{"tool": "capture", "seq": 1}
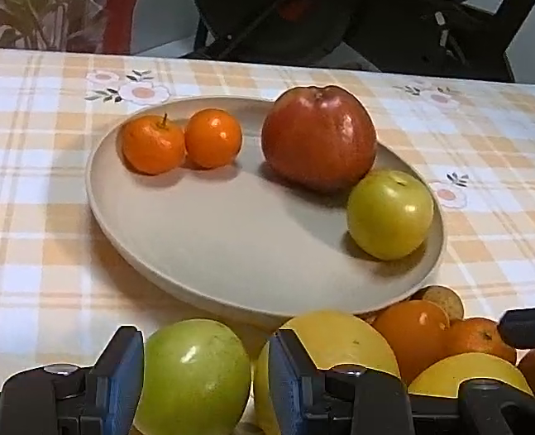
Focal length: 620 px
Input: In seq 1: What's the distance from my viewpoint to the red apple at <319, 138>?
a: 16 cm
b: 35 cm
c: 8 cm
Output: b
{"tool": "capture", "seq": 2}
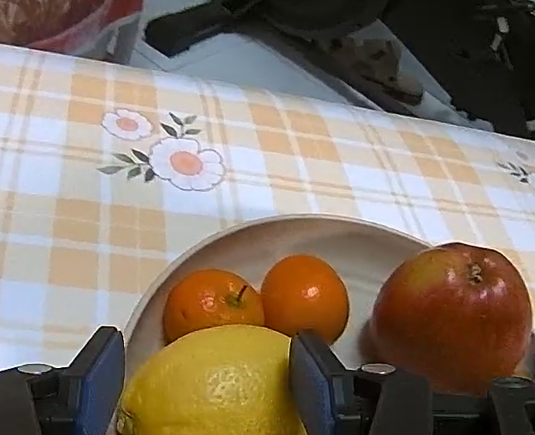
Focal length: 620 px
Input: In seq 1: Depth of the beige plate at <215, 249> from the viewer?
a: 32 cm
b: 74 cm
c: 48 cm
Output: a
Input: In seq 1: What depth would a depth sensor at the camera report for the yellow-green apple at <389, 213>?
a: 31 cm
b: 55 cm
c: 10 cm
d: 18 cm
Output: a
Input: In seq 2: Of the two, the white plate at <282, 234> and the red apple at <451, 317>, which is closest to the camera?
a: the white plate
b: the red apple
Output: b
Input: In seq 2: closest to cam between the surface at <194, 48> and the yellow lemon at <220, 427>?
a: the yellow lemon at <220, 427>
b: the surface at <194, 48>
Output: a
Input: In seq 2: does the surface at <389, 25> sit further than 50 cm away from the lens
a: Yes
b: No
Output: a
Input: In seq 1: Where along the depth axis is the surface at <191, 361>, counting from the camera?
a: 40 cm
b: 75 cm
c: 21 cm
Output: c
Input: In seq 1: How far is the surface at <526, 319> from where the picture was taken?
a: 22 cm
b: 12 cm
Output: a
